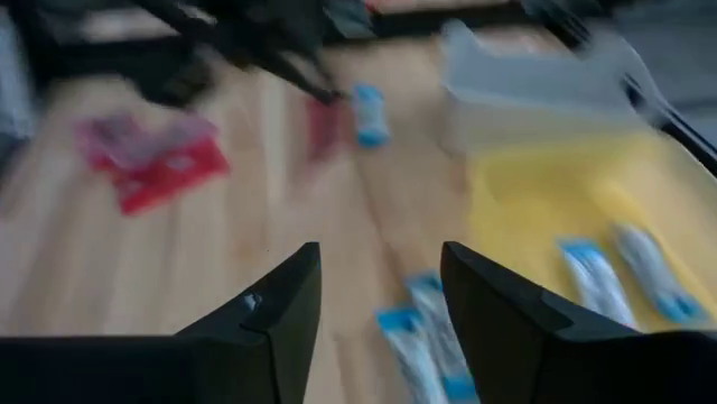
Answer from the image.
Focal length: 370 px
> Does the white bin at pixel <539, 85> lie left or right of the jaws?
right
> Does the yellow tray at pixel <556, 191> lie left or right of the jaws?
right
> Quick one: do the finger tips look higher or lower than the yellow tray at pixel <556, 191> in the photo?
lower
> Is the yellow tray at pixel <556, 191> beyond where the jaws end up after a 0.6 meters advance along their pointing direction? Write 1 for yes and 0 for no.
0
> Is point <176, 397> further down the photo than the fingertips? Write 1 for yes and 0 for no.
1
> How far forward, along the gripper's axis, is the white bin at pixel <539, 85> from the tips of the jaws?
~36.5 centimeters
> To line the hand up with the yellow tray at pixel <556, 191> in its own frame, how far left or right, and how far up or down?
right by 18.5 centimeters, then down by 6.1 centimeters
